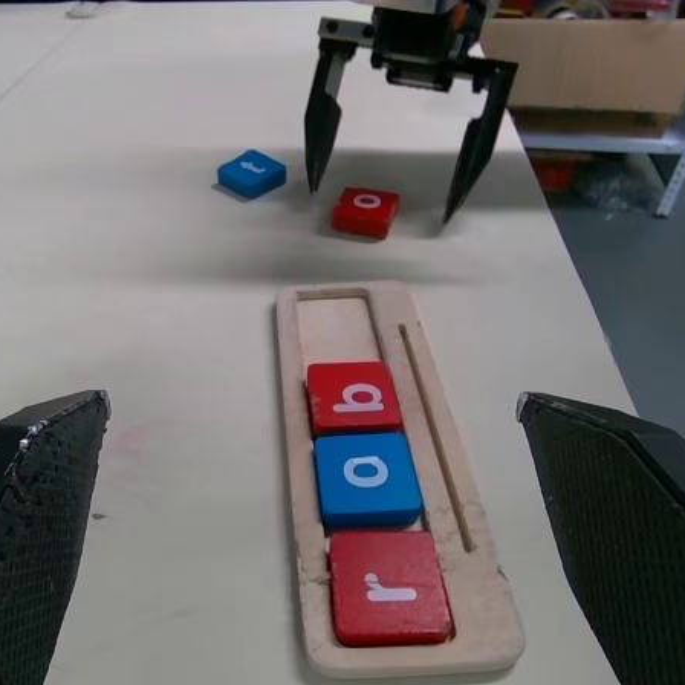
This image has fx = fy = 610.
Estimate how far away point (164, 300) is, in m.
0.281
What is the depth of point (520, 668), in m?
0.160
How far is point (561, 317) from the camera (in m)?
0.266
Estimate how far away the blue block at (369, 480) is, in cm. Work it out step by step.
Actual span ≈ 3.2 cm
Edge pixels: (318, 485), (417, 477)
Span in the image = sqrt((417 - 318)^2 + (485 - 477)^2) = 99 px
Distance from the camera = focal length * actual span / span in the image = 610 * 3.2 / 99 = 19.7 cm
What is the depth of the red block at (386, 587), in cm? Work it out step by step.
Actual span ≈ 3.2 cm
Edge pixels: (331, 590), (444, 585)
Span in the image = sqrt((444 - 331)^2 + (590 - 585)^2) = 113 px
Distance from the camera = focal length * actual span / span in the image = 610 * 3.2 / 113 = 17.3 cm
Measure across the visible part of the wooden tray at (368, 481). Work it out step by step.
Actual span ≈ 6.1 cm
Edge pixels: (290, 489), (470, 472)
Span in the image = sqrt((470 - 290)^2 + (489 - 472)^2) = 181 px
